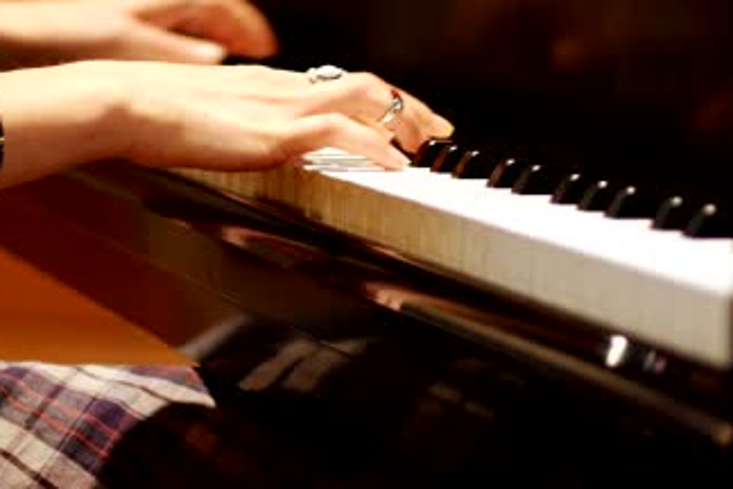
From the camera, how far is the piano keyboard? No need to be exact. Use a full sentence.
The piano keyboard lies at roughly 96 cm from the camera.
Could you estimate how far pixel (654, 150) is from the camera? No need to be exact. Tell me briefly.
The range from the camera to pixel (654, 150) is 109 cm.
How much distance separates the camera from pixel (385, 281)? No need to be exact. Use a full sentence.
Seen from the camera, pixel (385, 281) lies at a depth of 107 cm.
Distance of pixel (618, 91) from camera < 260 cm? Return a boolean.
True
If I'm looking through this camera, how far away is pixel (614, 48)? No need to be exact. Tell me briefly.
The camera depth at pixel (614, 48) is 112 cm.
